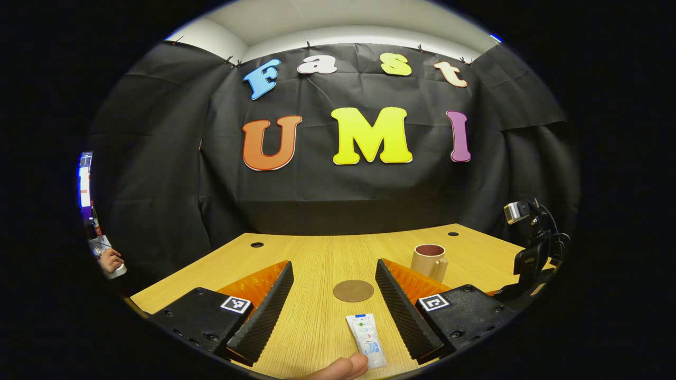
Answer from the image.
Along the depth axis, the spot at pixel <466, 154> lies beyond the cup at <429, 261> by 35 cm.
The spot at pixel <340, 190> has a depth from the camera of 69 cm.
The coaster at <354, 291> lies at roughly 32 cm from the camera.
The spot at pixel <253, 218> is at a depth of 71 cm.
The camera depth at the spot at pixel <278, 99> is 68 cm.
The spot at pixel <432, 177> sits 67 cm from the camera.
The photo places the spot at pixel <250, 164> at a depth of 69 cm.
